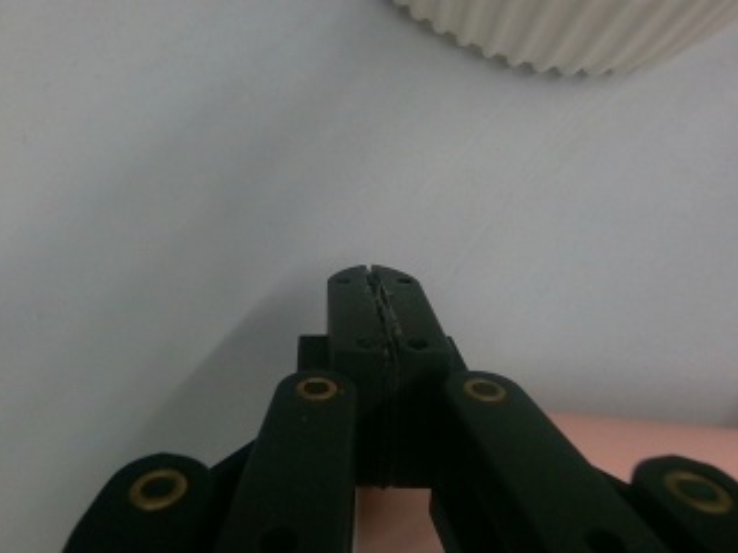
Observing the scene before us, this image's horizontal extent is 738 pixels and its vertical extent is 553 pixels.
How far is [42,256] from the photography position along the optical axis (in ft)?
0.41

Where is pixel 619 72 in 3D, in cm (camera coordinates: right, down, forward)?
(7.2, -5.9, 15.1)

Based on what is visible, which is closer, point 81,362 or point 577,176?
point 81,362

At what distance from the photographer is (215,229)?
0.428 ft

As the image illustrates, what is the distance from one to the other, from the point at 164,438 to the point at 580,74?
0.494 ft

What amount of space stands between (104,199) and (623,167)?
142 millimetres

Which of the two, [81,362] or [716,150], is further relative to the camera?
[716,150]

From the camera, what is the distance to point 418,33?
0.489ft

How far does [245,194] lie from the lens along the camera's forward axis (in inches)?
5.25

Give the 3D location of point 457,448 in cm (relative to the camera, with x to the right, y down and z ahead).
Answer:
(1.2, 2.3, 6.9)

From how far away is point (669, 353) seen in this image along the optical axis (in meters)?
0.13

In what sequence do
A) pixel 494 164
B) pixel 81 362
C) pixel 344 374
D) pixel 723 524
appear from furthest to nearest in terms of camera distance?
pixel 494 164 > pixel 81 362 > pixel 344 374 > pixel 723 524

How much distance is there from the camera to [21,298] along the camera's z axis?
123mm

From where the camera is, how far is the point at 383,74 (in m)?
0.14

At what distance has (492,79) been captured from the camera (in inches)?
5.79

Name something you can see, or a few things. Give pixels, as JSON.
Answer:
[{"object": "pink handle", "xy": [612, 441]}]

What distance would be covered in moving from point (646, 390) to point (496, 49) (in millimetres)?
95

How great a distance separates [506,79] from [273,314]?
0.09 meters
